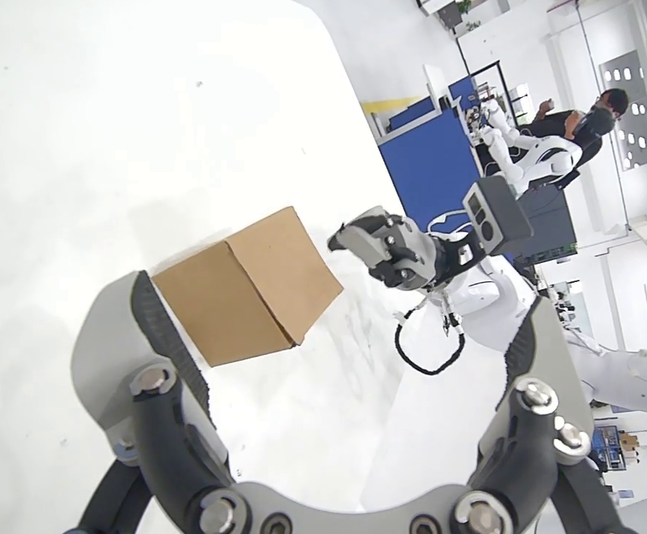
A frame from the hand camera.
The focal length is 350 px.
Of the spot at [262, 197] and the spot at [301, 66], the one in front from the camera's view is the spot at [262, 197].
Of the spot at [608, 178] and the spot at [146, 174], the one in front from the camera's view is the spot at [146, 174].
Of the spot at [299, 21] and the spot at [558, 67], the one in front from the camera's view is the spot at [299, 21].
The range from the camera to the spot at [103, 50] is 274 mm.
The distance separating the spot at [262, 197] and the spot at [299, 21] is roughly 380 mm.
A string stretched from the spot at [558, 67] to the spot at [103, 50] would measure 7717 mm.
